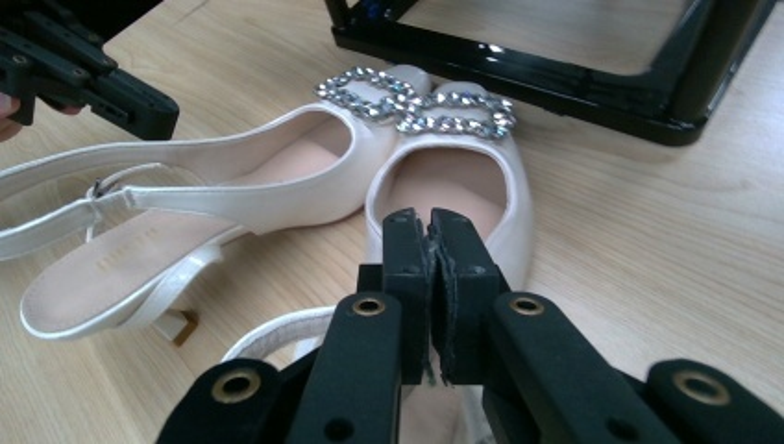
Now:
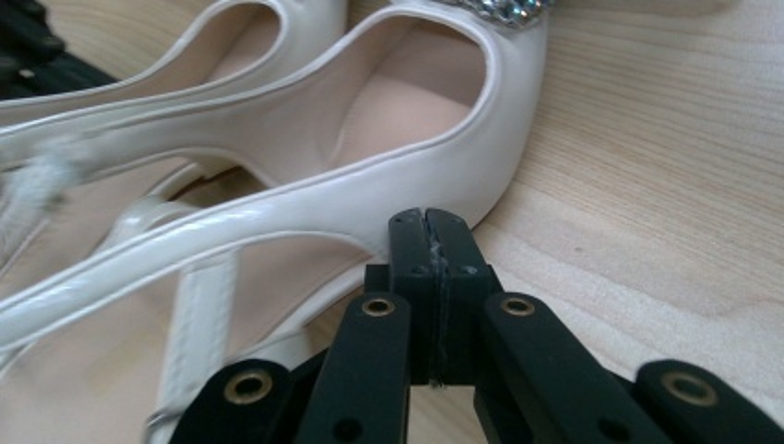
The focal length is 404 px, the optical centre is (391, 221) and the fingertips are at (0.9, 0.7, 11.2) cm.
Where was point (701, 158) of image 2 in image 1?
[654, 269]
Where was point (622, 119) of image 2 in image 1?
[600, 233]
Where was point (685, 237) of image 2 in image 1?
[642, 326]
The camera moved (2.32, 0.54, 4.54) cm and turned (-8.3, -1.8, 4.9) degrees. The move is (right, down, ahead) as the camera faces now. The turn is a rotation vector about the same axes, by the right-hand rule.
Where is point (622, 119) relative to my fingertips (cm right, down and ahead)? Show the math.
In image 1: (600, 233)
Lens distortion: small
Without the rotation = (600, 233) rotated by (8.3, 1.8, -4.9) degrees = (616, 155)
Disparity in y = 155 - 119 = 36 px
Pixels from centre = 155 - 221 = -66 px
Depth = (focal length * move down - pixels from centre * move ahead) / disparity = (404 * 0.54 - (-66) * 4.54) / 36 = (218.16 - (-299.64)) / 36 = 517.8 / 36 = 14.4 cm
Right of the camera = (x - centre x) * depth / focal length = (622 - 391) * 14.4 / 404 = 8.2 cm
Down from the camera = (y - centre y) * depth / focal length = (119 - 221) * 14.4 / 404 = -3.6 cm
Offset = (right, down, depth) - fingertips = (8.2, -3.6, 14.4) - (0.9, 0.7, 11.2) = (7.3, -4.3, 3.2) cm
Between the fingers? no
